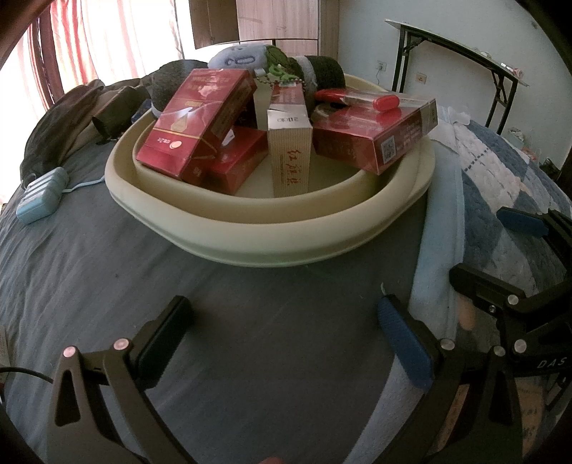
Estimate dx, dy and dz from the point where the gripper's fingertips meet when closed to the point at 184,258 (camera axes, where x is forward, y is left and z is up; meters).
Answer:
(0.002, 0.063, 0.021)

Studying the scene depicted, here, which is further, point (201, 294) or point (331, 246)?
point (201, 294)

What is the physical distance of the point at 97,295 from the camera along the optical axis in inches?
4.60

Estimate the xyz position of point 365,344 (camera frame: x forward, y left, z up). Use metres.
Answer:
(0.100, -0.043, -0.056)

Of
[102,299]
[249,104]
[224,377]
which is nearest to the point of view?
[224,377]

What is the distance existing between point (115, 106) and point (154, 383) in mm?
335

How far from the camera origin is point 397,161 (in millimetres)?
124

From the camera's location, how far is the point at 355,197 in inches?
4.69

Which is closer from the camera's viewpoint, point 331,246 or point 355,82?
point 331,246

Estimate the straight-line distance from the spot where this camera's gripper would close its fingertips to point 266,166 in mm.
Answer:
100

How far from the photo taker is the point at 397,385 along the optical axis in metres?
0.08

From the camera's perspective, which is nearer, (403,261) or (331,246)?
(331,246)

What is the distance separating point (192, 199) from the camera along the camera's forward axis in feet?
0.40

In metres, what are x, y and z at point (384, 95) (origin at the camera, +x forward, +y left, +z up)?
(0.117, -0.069, 0.096)

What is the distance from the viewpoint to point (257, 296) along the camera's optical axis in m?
0.12

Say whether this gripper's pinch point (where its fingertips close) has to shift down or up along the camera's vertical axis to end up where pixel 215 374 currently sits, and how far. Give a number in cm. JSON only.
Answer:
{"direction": "down", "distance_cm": 3.5}

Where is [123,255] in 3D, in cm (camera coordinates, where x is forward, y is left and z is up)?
(13.5, 11.9, -1.4)

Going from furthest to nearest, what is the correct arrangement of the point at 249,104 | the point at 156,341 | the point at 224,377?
the point at 249,104, the point at 224,377, the point at 156,341

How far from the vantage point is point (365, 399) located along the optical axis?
0.270ft

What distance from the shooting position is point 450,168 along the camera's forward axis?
0.16 metres

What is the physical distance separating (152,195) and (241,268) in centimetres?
7.9

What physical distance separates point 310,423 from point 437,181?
193mm

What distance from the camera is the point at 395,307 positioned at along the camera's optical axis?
9.2 centimetres

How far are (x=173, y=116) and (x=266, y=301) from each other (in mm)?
144

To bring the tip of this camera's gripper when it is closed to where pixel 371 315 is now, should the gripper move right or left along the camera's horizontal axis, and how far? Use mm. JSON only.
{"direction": "right", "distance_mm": 48}

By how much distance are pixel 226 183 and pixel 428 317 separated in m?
0.15

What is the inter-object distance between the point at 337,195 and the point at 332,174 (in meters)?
0.05
